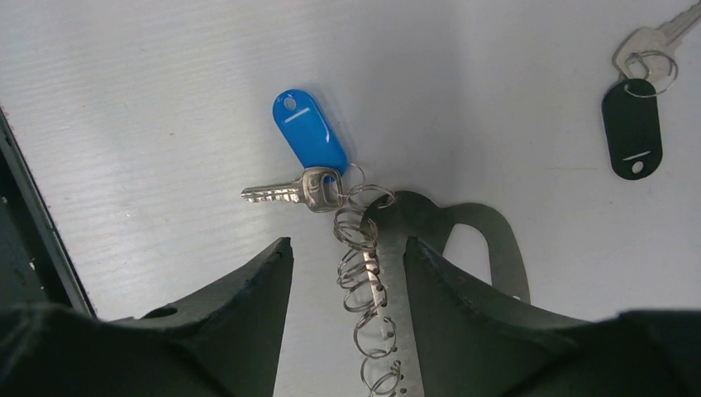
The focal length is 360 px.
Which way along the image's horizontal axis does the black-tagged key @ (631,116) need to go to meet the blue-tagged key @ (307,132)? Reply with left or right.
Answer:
left
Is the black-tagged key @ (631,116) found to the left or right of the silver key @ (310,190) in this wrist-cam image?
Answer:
right
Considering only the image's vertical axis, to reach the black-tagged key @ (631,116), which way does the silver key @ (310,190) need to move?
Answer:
up
